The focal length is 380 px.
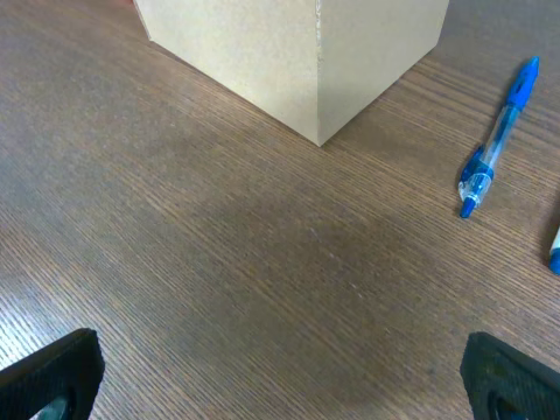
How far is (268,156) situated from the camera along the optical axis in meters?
0.246

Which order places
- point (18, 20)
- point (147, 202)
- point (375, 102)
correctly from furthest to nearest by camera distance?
point (18, 20)
point (375, 102)
point (147, 202)

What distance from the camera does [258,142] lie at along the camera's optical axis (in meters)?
0.253

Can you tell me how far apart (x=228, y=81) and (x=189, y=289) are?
0.153 meters

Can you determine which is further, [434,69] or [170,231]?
[434,69]

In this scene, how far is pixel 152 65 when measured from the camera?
0.310m

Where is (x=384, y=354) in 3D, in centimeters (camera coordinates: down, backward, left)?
(6.7, -17.6, -4.9)

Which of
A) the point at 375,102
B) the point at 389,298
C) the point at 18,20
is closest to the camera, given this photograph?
the point at 389,298

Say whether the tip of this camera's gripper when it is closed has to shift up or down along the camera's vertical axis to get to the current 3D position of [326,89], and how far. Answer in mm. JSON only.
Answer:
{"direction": "up", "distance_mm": 101}

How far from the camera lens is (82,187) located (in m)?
0.250

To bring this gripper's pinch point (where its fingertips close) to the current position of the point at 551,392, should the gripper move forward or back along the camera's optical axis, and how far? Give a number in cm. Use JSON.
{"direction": "back", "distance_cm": 3.0}

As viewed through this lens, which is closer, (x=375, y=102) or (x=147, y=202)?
(x=147, y=202)

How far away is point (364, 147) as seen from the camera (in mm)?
242

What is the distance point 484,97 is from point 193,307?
9.05 inches

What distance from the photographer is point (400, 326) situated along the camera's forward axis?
182mm

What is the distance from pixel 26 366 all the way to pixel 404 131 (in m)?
0.231

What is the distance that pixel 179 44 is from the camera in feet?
0.956

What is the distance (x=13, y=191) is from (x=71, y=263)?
0.263 feet

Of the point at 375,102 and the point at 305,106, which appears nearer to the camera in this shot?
the point at 305,106

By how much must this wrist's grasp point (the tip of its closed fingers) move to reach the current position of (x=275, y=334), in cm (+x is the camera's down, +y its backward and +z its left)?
(2.7, -9.2, 0.3)

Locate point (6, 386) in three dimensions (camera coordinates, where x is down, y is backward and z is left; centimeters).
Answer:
(3.0, -6.5, 4.7)

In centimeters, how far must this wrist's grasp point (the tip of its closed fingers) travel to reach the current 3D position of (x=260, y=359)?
9.4

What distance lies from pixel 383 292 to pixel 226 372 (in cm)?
8.6

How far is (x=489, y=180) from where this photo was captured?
210 mm

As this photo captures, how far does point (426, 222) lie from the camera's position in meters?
0.209

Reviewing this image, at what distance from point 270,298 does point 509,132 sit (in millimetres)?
177

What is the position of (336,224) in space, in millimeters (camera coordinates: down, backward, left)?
(8, -215, -32)
